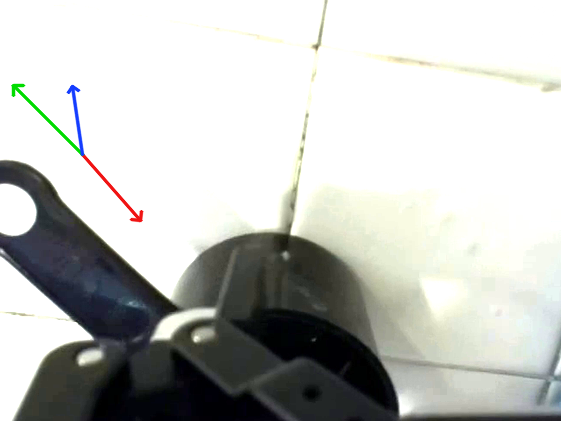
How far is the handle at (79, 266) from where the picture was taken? About 6.8 inches.
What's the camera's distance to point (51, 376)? Maybe 4.2 inches.
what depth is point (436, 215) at The depth is 8.5 inches.
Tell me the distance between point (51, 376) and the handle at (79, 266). Roughly 2.8 inches in a straight line.
